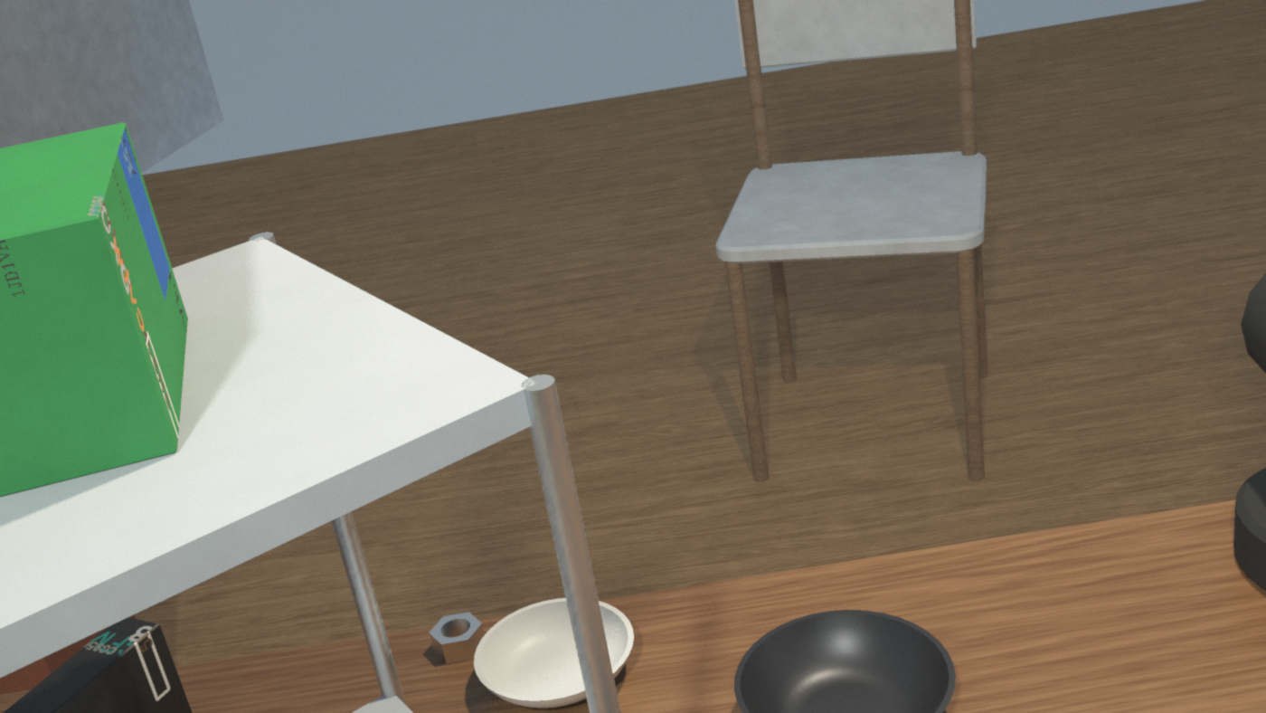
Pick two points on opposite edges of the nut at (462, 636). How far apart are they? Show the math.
True span ≈ 2.8 cm
Endpoints: (432, 643), (483, 632)
Apparent span = √((483 − 432)² + (643 − 632)²) = 52 px
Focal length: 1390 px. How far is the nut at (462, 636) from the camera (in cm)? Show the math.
Depth = focal length × true span / apparent span = 1390 × 2.8 / 52 = 74.8 cm
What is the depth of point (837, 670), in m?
0.701
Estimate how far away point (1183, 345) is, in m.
2.737
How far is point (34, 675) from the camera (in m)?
1.776
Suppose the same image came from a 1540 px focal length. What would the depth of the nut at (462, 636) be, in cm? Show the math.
Depth = focal length × true span / apparent span = 1540 × 2.8 / 52 = 82.9 cm
